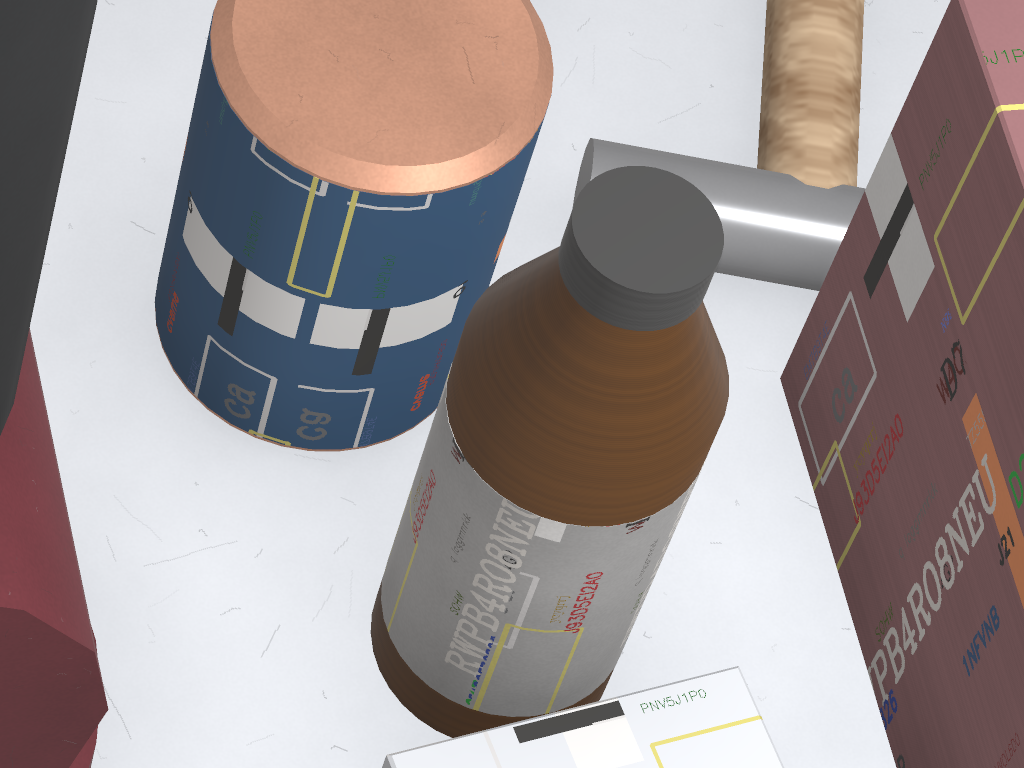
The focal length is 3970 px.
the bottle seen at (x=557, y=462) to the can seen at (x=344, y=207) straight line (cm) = 8
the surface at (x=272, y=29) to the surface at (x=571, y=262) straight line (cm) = 11
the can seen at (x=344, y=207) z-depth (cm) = 83
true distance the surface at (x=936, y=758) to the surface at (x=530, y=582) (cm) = 11
